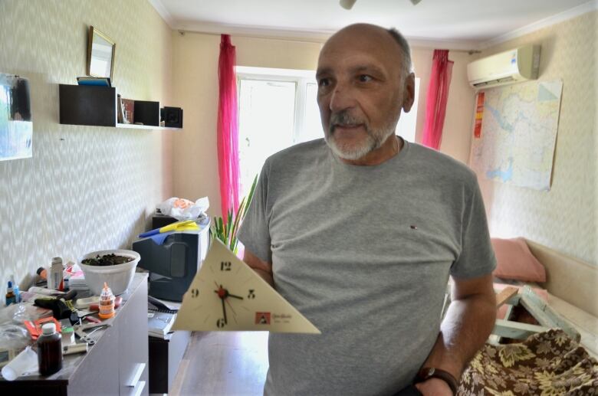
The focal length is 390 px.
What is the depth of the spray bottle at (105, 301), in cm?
140.1
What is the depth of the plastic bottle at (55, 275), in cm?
153.6
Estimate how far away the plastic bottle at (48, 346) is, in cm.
105.3
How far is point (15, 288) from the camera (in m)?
1.36
